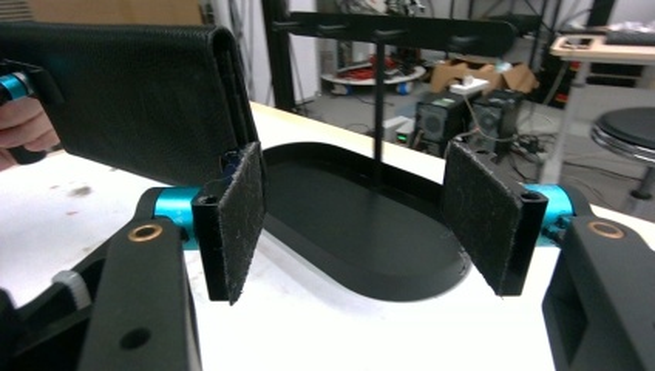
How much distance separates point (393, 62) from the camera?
2.93 m

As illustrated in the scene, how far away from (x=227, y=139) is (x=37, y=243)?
0.33 meters

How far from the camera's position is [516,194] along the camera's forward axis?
0.07m

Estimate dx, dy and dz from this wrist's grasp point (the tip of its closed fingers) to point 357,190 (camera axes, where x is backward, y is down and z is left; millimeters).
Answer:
(-297, 1, -28)

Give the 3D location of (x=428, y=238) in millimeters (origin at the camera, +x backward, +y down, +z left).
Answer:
(-330, 53, -99)

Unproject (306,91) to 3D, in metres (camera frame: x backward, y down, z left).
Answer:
(-2.610, -0.721, 0.163)

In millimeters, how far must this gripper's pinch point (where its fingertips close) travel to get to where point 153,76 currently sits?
132

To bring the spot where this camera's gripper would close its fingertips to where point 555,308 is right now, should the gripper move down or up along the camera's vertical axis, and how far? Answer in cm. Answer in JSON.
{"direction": "down", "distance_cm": 2.0}

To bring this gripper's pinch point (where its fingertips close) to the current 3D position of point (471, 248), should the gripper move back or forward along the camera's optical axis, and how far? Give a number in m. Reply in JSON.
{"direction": "back", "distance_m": 0.020}

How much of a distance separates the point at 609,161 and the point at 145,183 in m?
2.15

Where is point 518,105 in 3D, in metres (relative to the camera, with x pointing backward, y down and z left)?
(-1.678, -0.397, -0.958)

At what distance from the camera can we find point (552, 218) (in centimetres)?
7.9

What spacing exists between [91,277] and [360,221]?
0.30m

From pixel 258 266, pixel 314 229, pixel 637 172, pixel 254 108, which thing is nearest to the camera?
pixel 258 266

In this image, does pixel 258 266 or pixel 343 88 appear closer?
pixel 258 266

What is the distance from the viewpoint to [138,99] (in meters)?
0.19

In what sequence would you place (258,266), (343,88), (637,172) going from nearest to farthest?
1. (258,266)
2. (637,172)
3. (343,88)

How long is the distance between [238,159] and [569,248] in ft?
0.27

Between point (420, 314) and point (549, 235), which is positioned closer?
point (549, 235)

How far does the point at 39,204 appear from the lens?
424 millimetres

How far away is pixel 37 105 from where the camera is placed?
28.5 cm

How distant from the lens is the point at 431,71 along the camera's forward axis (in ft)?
10.17

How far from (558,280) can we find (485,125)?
171.6 centimetres

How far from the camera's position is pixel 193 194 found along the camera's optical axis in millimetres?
88

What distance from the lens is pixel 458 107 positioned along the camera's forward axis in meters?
1.57

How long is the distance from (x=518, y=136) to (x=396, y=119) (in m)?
0.68

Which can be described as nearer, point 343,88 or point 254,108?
point 254,108
